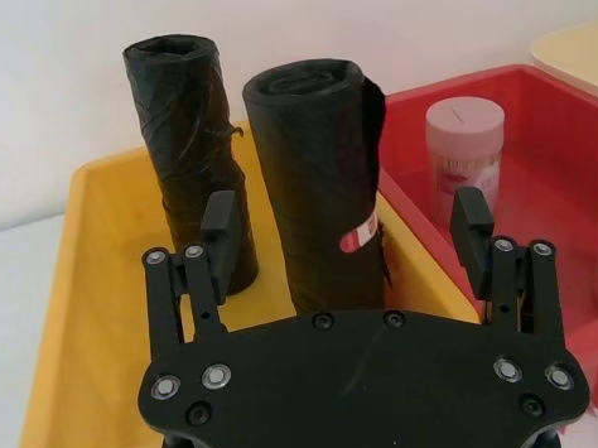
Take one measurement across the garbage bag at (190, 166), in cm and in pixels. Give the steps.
True span ~ 4.5 cm
Endpoints: (156, 175), (231, 156)
Span in the image = sqrt((231 - 156)**2 + (175 - 156)**2) = 77 px
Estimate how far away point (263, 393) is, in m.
0.102
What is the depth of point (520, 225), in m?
0.368
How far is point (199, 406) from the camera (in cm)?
10.2
